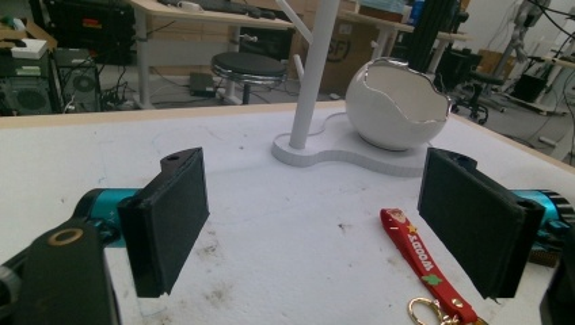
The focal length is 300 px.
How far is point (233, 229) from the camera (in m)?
0.242
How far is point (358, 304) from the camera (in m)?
0.204
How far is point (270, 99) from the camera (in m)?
2.315
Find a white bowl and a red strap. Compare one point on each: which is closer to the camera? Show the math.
White bowl: pixel (385, 98), depth ≈ 34.5 cm
Red strap: pixel (400, 229), depth ≈ 26.0 cm
Compare the depths: 26.0 < 34.5
Closer to the camera: red strap
